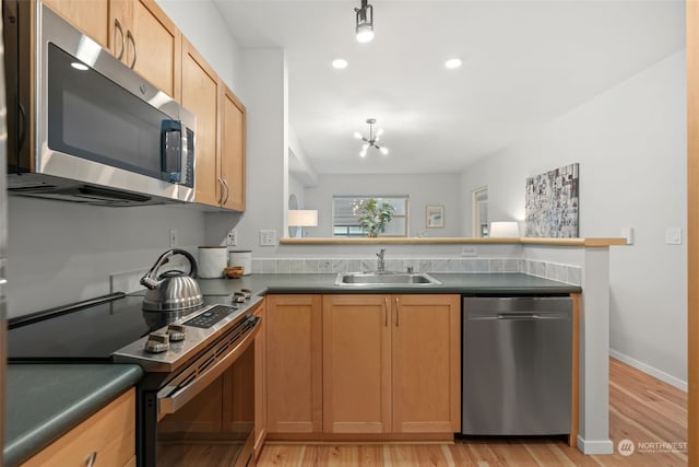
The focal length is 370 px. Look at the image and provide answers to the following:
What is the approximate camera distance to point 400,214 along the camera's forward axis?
27.5 feet

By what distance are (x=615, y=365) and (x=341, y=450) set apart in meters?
2.65

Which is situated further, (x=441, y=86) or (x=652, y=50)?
(x=441, y=86)

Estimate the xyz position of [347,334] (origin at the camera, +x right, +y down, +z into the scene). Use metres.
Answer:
(-0.01, 0.53, 1.93)

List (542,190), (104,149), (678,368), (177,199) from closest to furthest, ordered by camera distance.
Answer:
1. (104,149)
2. (177,199)
3. (678,368)
4. (542,190)

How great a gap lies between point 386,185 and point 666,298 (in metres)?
5.96

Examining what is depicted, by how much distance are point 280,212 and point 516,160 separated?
432 cm

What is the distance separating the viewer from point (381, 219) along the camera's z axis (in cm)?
332

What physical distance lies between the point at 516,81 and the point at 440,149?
9.16 feet

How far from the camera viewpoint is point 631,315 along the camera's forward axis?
3.18 meters

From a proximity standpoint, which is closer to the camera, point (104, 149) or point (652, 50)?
point (104, 149)

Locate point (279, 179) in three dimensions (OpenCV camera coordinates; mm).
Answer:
(-490, -372, 2561)

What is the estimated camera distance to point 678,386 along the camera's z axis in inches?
106

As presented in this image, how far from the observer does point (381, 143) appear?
579 cm

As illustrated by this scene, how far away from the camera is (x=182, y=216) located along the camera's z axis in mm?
2148

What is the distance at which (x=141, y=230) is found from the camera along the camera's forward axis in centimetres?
171

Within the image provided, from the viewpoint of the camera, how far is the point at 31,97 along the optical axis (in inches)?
30.3

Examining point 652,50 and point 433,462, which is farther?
point 652,50

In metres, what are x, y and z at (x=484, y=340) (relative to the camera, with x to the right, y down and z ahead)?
(0.69, 0.55, 1.89)

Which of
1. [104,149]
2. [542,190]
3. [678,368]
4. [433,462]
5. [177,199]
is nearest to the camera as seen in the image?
[104,149]

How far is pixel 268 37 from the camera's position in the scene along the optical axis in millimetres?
2535

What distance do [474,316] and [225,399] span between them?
1246 millimetres

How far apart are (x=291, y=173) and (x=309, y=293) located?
5.16 metres
